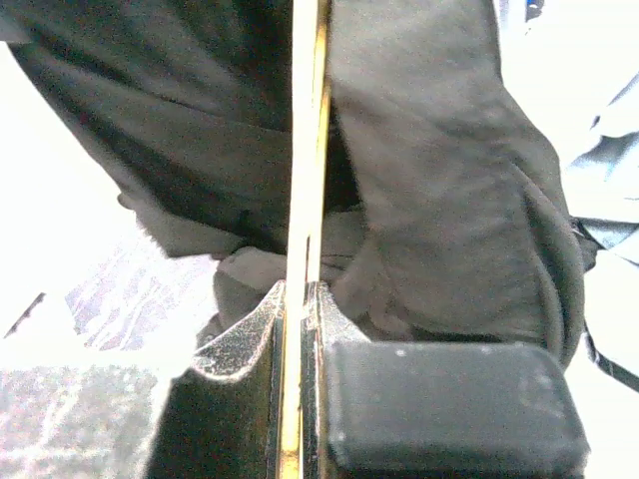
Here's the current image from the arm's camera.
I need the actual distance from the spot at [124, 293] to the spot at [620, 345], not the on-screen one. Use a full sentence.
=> The straight-line distance between the spot at [124, 293] and the spot at [620, 345] is 54.8 centimeters.
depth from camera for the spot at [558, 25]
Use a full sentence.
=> The camera is separated from the spot at [558, 25] by 39.3 centimeters.
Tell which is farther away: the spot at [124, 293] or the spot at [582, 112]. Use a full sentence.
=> Given the spot at [124, 293] and the spot at [582, 112], the farther one from the lens is the spot at [124, 293].
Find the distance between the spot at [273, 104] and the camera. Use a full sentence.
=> The spot at [273, 104] lies at roughly 21.1 centimeters from the camera.
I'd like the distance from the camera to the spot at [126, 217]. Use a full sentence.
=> In this image, the depth of the spot at [126, 217] is roughly 63.6 centimeters.
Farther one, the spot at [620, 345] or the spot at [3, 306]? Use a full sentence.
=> Comparing how far the spot at [620, 345] and the spot at [3, 306] are from the camera, the farther is the spot at [3, 306].
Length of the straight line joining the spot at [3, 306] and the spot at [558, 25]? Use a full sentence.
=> Between the spot at [3, 306] and the spot at [558, 25], the distance is 81.8 centimeters.
